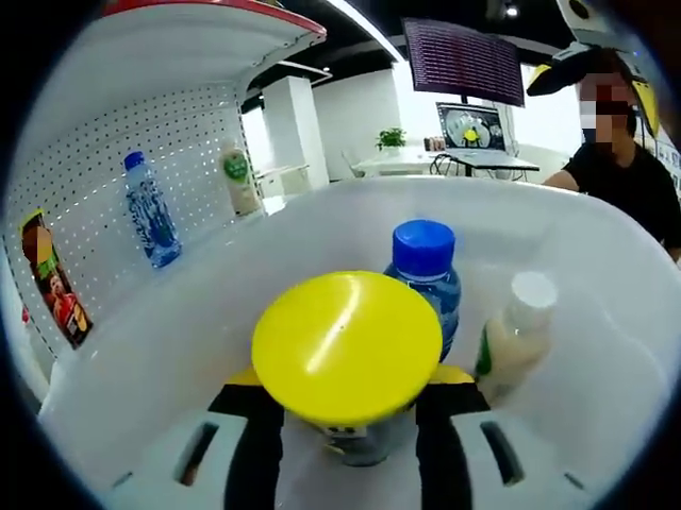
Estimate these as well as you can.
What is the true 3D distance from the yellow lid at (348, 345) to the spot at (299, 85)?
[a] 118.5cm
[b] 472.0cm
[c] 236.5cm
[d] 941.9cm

b

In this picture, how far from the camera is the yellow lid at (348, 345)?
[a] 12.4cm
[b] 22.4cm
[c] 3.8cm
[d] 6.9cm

d

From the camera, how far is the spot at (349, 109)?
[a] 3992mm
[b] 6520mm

a

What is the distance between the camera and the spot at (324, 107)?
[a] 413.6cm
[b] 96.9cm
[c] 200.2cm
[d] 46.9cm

a

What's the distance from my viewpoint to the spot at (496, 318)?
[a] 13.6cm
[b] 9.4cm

a

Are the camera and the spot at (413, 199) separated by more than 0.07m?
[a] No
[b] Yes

b

